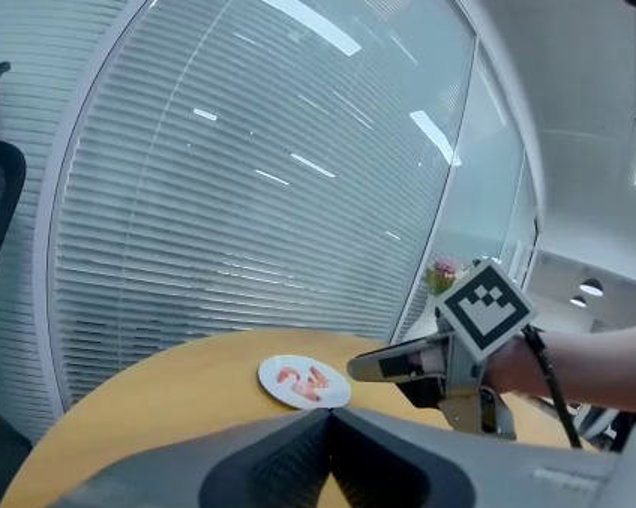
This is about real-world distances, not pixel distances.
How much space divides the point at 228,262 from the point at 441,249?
859mm

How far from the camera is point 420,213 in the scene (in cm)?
81.1

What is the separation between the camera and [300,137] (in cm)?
52.7

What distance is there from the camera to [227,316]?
0.506 meters

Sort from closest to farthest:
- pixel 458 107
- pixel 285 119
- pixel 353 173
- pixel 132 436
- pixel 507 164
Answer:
pixel 132 436
pixel 285 119
pixel 353 173
pixel 458 107
pixel 507 164

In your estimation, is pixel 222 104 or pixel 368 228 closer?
pixel 222 104

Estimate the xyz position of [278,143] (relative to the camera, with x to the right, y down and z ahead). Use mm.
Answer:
(-90, -256, 501)

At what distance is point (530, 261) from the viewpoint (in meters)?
2.535

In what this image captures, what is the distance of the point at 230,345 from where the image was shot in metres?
0.385

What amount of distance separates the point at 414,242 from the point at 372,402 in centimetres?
64.2

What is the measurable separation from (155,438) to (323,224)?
55.1 centimetres

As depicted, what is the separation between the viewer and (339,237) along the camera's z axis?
639 mm

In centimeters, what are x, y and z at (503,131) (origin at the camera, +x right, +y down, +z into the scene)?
(115.8, -82.8, 114.7)

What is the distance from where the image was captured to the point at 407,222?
781 millimetres

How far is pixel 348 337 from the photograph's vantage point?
62.7cm

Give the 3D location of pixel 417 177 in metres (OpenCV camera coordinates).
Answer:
(0.351, -0.280, 0.766)

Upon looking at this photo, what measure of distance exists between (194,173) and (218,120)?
0.120m

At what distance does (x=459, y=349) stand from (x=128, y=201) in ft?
1.828

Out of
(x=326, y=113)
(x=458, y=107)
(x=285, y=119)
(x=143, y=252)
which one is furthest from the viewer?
(x=458, y=107)

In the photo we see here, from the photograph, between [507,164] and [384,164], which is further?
[507,164]

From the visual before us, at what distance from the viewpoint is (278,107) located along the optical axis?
483mm

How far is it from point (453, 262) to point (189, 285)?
0.644 metres
